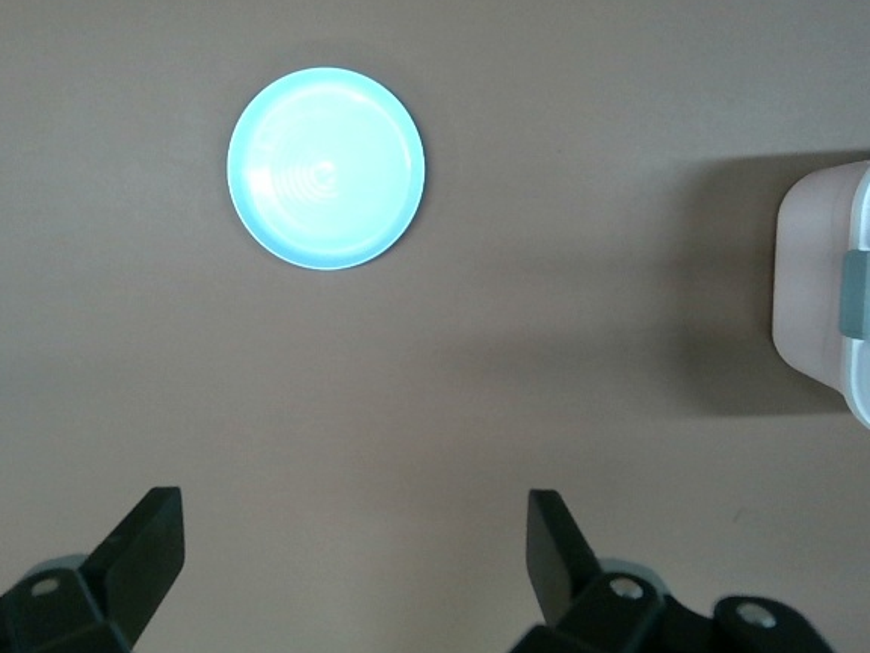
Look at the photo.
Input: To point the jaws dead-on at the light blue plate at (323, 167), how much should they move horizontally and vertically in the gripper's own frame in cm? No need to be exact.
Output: left 5 centimetres, up 15 centimetres
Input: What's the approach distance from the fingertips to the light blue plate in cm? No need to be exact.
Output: 41 centimetres
